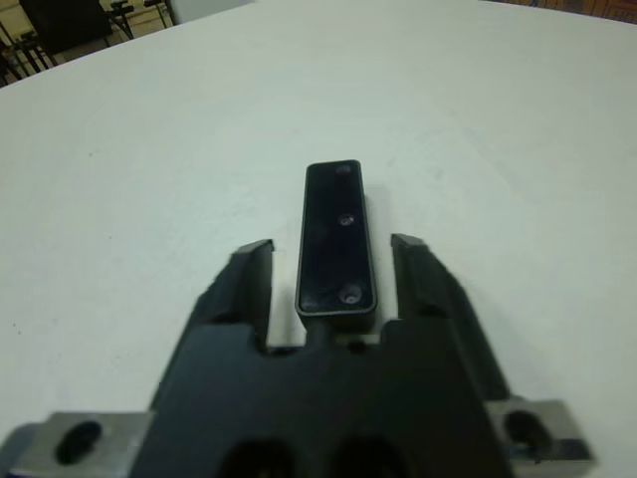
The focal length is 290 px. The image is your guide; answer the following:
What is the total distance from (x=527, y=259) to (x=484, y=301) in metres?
0.033

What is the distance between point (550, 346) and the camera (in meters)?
0.116

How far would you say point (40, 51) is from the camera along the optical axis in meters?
1.668

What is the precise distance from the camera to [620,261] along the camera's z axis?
0.135m

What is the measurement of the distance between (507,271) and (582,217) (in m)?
0.058

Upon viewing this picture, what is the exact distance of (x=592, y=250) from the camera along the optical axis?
140mm

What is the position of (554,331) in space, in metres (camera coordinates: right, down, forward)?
(0.092, 0.031, 0.119)

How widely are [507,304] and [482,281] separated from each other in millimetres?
14

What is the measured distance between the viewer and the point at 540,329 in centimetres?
12.0

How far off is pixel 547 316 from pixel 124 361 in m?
0.184

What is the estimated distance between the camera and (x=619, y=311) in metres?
0.121

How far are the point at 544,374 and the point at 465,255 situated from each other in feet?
0.190

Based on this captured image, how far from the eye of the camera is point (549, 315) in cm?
12.3

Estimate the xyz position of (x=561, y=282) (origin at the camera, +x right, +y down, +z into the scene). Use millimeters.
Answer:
(105, 12, 132)

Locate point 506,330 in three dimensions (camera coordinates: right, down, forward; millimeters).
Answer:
(73, 30, 121)

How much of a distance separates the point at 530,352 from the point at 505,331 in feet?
0.036

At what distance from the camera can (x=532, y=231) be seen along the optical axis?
0.149 m

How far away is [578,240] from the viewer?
0.472 ft
